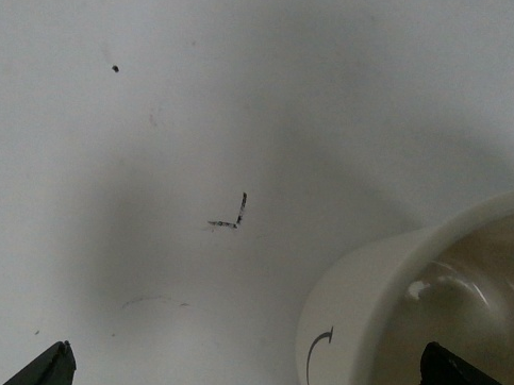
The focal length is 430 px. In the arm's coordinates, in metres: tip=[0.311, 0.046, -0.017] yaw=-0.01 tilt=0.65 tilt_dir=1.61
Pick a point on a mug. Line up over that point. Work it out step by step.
Mug: pixel (457, 284)
Where the gripper would land: (225, 331)
Offset right in the image ≈ 0.087 m
Offset up in the image ≈ 0.019 m
Image right, in the arm's axes = (cos(yaw), sin(yaw)) = (cos(-0.01), sin(-0.01)) = (1.000, -0.010)
Image up, in the arm's axes = (-sin(yaw), cos(yaw)) = (0.010, 1.000)
Move = offset right * image right + offset up * image up = 0.087 * (1.000, -0.010) + 0.019 * (0.010, 1.000) = (0.087, 0.018) m
Target = tip + move = (0.311, 0.046) + (0.087, 0.018) = (0.398, 0.064) m
Length of the move = sqrt(0.087^2 + 0.018^2) = 0.089 m
Lined up before the move (within 0.02 m)? 0.089 >= 0.02, so no
